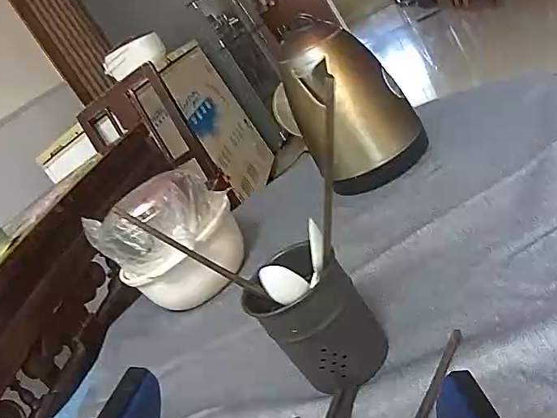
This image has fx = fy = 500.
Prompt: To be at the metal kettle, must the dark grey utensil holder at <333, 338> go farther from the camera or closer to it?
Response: Farther

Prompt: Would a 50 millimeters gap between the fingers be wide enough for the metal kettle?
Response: No

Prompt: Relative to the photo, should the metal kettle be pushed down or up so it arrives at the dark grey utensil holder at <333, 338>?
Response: Down

